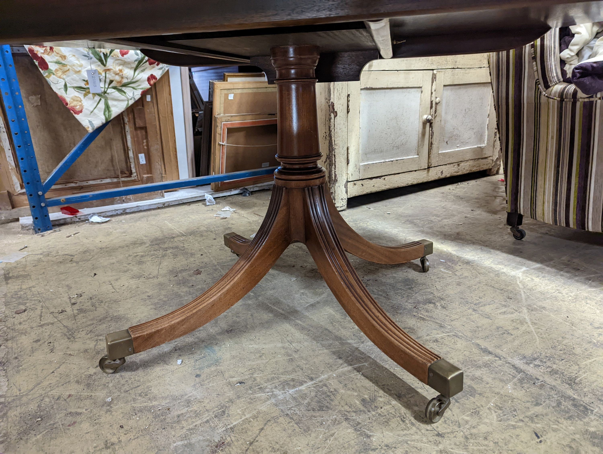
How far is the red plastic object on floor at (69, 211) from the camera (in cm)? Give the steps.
Endpoints: (60, 208), (79, 211)
Physical size ≈ 10.0 cm
Apparent size = √((79 - 60)² + (211 - 208)²) = 19 px
Focal length ≈ 400 px
Depth = focal length × physical size / apparent size = 400 × 10.0 / 19 = 210.5 cm
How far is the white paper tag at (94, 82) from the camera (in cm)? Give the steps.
Endpoints: (91, 69), (96, 93)
Physical size ≈ 12.4 cm
Apparent size = √((96 - 91)² + (93 - 69)²) = 25 px
Depth = focal length × physical size / apparent size = 400 × 12.4 / 25 = 198.4 cm
